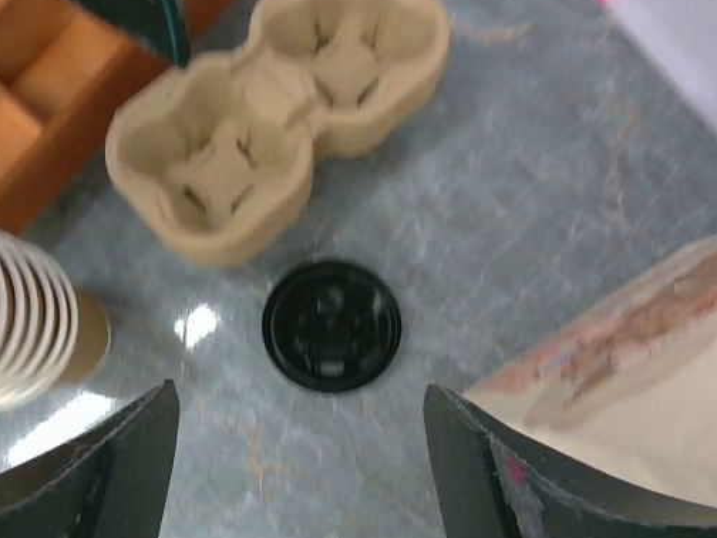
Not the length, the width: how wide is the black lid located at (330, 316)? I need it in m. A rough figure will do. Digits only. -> 0.09
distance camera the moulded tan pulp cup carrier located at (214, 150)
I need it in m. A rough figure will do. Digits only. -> 0.36
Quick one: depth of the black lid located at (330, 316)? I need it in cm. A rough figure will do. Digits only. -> 38
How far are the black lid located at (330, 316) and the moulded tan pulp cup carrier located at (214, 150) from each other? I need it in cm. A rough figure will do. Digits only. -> 13
